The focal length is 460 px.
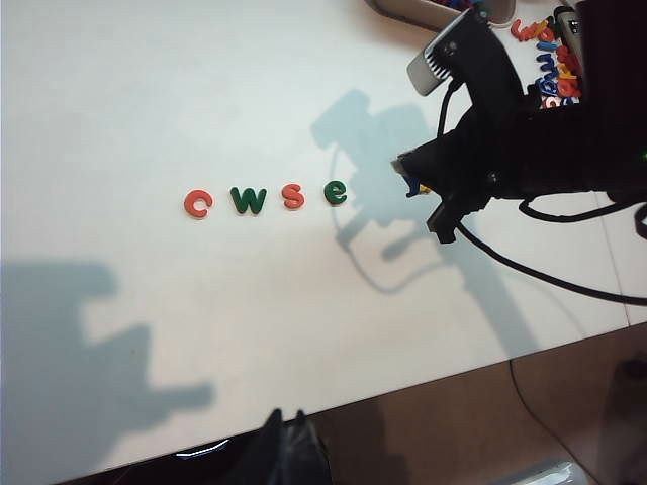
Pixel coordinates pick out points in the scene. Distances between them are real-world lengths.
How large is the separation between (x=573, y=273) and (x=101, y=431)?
524mm

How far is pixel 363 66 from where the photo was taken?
1.656 ft

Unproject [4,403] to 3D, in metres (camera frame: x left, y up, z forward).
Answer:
(0.235, -0.115, 0.329)

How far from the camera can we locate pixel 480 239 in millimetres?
517

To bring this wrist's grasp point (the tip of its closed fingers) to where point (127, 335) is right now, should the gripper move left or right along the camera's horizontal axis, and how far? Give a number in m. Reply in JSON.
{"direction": "left", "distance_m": 0.153}

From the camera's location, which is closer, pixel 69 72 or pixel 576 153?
pixel 576 153

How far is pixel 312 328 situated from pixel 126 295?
16.1 centimetres

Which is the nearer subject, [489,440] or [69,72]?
[69,72]

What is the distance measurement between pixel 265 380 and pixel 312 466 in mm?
335

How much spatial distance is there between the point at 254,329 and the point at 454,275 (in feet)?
0.734

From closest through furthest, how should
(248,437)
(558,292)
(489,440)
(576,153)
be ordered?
(576,153), (248,437), (558,292), (489,440)

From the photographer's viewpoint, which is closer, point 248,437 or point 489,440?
point 248,437

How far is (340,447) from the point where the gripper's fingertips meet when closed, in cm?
121.3

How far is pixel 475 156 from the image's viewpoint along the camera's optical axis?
0.319 m

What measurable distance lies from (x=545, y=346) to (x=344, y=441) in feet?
2.711

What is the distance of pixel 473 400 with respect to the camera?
137.2 cm

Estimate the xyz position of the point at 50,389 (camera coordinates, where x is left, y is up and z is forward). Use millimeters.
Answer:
(208, -108, 341)

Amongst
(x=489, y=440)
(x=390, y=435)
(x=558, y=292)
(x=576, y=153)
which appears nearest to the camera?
(x=576, y=153)

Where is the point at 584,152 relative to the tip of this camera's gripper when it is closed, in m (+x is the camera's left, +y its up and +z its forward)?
(-0.160, 0.093, 0.180)

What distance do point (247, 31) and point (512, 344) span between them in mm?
429

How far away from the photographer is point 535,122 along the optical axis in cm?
29.4

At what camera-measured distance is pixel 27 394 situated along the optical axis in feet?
1.098

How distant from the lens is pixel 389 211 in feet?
1.576

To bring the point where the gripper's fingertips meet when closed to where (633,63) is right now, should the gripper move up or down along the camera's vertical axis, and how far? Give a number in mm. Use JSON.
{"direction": "up", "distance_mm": 131}

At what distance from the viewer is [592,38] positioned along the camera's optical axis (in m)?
0.246

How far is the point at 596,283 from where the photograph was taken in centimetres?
57.0

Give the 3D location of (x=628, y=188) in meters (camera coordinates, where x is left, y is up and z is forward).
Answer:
(-0.175, 0.033, 0.273)
